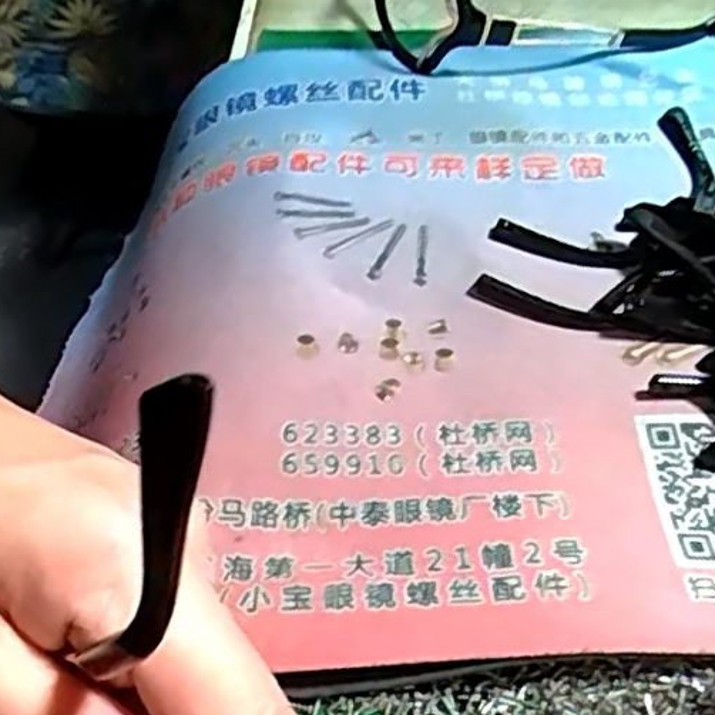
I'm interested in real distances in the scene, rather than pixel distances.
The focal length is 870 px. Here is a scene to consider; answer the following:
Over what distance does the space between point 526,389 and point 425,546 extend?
61 millimetres

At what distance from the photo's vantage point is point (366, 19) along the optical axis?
1.212ft

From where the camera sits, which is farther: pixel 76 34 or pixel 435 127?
pixel 76 34

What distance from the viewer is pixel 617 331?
26.8cm

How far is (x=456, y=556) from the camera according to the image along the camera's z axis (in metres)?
0.222

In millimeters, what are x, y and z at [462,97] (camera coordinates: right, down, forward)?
(38, -95, 330)

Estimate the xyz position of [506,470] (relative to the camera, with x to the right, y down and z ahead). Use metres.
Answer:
(0.041, 0.031, 0.241)

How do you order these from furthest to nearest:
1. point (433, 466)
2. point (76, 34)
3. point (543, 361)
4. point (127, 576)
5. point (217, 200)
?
point (76, 34)
point (217, 200)
point (543, 361)
point (433, 466)
point (127, 576)

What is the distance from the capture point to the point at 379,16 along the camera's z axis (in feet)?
1.195

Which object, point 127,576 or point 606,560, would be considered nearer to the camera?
point 127,576

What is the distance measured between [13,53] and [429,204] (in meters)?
0.951

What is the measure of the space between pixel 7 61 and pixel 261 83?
842 mm

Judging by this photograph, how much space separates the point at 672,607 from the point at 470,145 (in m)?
0.174

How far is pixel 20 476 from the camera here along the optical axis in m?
0.154

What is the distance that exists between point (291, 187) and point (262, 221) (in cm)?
1.7

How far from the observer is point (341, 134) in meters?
0.317

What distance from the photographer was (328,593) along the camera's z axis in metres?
0.217

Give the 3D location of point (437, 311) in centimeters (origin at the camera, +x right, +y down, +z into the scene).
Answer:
(2.5, -1.4, 27.3)

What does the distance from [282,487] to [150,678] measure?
0.096m

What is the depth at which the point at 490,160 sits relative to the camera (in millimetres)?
311

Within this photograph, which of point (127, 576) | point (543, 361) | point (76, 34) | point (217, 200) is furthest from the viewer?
point (76, 34)

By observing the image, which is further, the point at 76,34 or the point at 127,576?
the point at 76,34

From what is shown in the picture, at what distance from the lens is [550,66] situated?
34.1 cm
